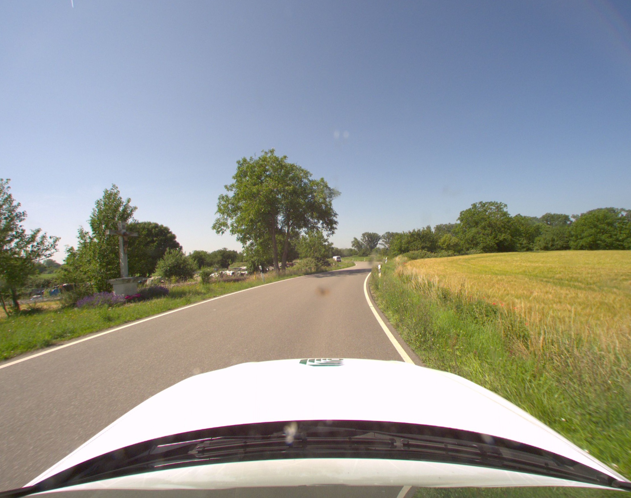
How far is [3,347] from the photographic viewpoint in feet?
14.4

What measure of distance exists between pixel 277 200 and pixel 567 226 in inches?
3136

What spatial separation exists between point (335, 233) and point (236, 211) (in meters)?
10.9

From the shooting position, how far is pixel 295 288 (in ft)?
43.2

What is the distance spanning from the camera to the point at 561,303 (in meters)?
8.63

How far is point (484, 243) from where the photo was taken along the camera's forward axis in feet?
201

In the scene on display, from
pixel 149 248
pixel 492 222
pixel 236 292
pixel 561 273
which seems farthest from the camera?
pixel 492 222

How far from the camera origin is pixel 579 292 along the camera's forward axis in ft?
34.6

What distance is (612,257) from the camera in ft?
109

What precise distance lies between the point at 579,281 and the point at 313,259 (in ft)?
124

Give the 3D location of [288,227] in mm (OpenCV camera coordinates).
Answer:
(-2848, -2207, 27881)

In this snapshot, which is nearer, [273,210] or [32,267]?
[32,267]

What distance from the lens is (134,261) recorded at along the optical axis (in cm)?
1419

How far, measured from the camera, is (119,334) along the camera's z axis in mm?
5311

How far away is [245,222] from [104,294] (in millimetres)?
13927

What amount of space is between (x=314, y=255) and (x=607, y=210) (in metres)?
67.5

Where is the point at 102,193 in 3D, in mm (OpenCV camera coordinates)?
(-10142, -2596, 12995)

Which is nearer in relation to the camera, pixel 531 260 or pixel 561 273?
pixel 561 273

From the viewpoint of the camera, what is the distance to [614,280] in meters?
14.4

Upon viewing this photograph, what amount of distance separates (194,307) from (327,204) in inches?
727

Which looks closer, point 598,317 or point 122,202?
point 598,317

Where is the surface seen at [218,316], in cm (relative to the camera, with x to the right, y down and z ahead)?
(-255, 175, 705)

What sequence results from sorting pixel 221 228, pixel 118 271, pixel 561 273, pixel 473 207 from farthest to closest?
pixel 473 207 > pixel 221 228 > pixel 561 273 > pixel 118 271
